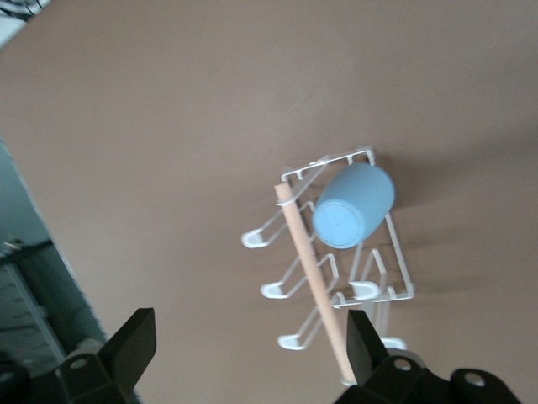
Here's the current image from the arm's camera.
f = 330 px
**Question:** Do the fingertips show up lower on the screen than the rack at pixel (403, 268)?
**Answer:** Yes.

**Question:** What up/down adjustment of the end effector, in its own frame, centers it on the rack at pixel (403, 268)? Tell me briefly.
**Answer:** The gripper should go 5.6 cm down.

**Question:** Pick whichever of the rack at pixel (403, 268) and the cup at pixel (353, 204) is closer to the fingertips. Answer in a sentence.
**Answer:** The hand is nearer to either the rack at pixel (403, 268) or the cup at pixel (353, 204), and that one is the cup.

